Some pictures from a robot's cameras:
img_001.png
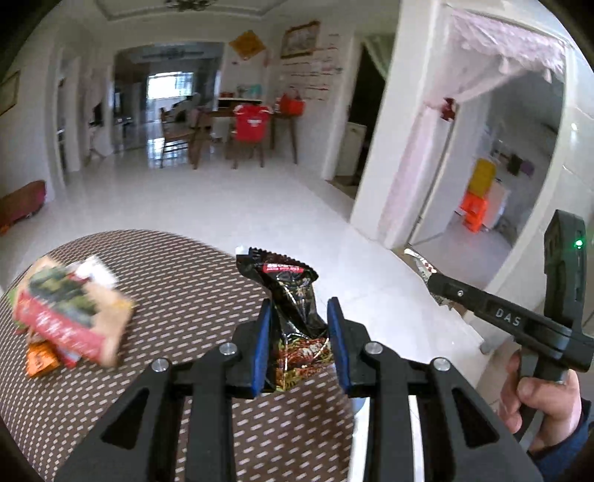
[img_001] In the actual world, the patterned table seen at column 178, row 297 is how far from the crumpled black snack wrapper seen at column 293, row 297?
0.20 m
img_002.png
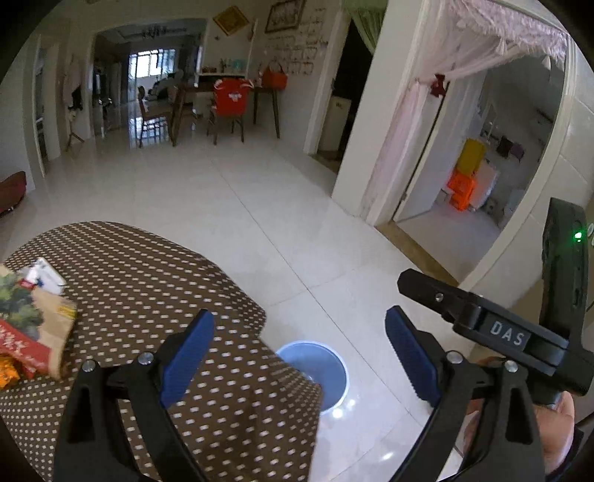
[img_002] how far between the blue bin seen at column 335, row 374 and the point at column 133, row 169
2.51 m
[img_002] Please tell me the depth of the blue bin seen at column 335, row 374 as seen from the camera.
0.69 m
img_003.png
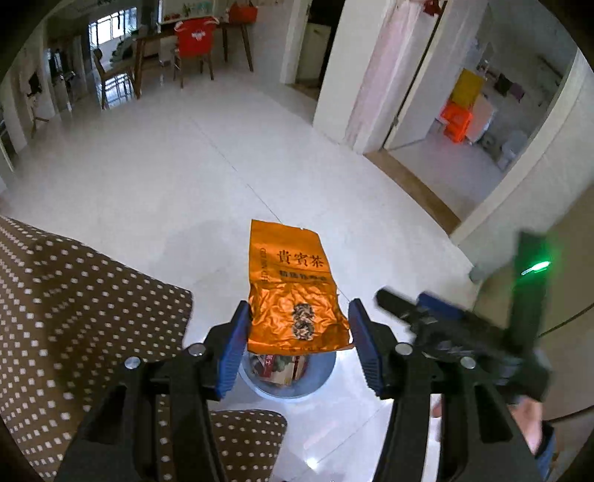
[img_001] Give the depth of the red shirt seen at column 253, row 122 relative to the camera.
2.50 m
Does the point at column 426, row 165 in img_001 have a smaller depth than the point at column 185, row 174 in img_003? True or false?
False
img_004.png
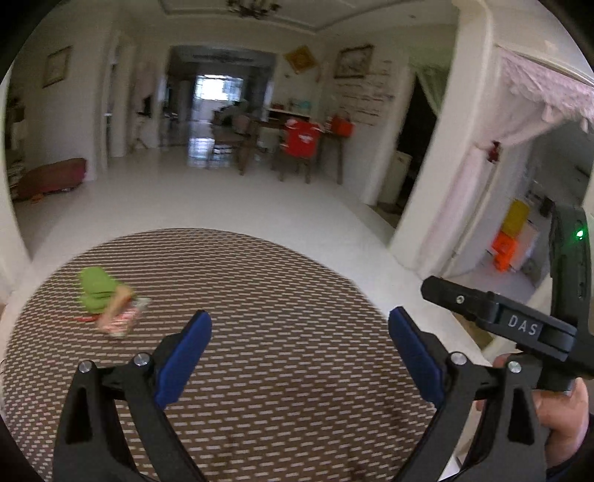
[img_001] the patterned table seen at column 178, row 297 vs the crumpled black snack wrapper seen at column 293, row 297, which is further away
The patterned table
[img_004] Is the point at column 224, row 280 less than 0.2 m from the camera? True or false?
False
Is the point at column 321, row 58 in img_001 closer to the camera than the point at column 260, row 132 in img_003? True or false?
False
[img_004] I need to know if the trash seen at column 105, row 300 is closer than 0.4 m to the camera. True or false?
True
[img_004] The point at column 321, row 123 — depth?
3.90 m
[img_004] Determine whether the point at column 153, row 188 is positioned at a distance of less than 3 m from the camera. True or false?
True
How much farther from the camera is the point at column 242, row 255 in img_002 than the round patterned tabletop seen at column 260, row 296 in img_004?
0.99 m
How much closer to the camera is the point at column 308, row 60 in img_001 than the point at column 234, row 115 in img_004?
1.74 m
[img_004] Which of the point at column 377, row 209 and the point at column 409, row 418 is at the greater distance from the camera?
The point at column 377, row 209
